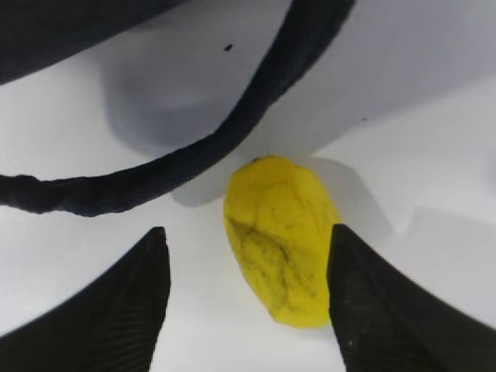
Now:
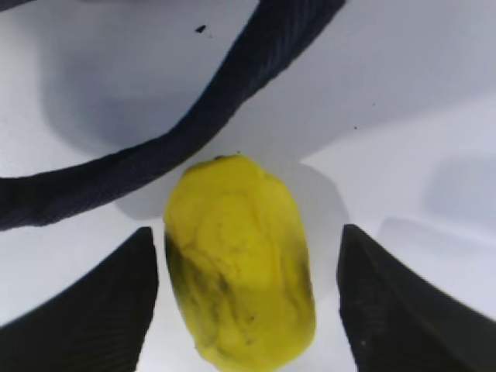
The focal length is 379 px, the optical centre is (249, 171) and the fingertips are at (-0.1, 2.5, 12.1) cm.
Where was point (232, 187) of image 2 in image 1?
[275, 179]
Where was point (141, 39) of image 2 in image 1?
[181, 60]
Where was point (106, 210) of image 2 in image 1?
[164, 200]
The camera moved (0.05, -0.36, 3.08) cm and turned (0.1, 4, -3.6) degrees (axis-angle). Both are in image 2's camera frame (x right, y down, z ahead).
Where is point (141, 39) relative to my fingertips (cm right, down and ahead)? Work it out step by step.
Match in image 1: (181, 60)
Lens distortion: small
With the camera's turn undone = (181, 60) rotated by (-0.1, -4, 3.6) degrees = (161, 54)
Parallax in x = 161 − 141 = 20 px
Pixels from centre = 161 − 249 = -88 px
Depth = (focal length × move right − pixels from centre × move ahead) ÷ parallax = (379 × 0.05 − (-88) × 3.08) ÷ 20 = (18.95 − (-271.04)) ÷ 20 = 289.99 ÷ 20 = 14.5 cm
Right of the camera = (x − centre x) × depth ÷ focal length = (141 − 249) × 14.5 ÷ 379 = -4.1 cm
Down from the camera = (y − centre y) × depth ÷ focal length = (39 − 171) × 14.5 ÷ 379 = -5.1 cm
Offset = (right, down, depth) − fingertips = (-4.1, -5.1, 14.5) − (-0.1, 2.5, 12.1) = (-4.0, -7.6, 2.4) cm
Would closing now pinch that exact spot? no
